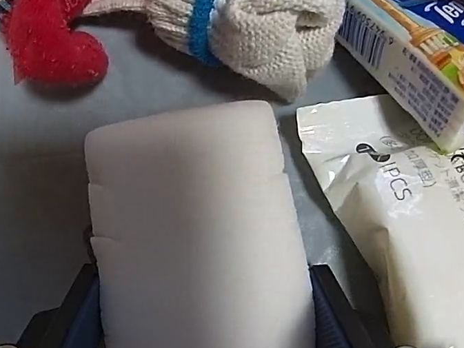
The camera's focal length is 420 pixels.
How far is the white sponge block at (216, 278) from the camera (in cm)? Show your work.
True size: about 5.5 cm
Edge pixels: (101, 298), (306, 263)
Size in the image = sqrt((306 - 101)^2 + (298 - 263)^2) = 208 px
Depth = focal length * true size / size in the image = 420 * 5.5 / 208 = 11.1 cm
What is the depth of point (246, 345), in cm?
9.9
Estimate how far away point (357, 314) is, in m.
0.090
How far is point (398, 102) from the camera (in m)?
0.126
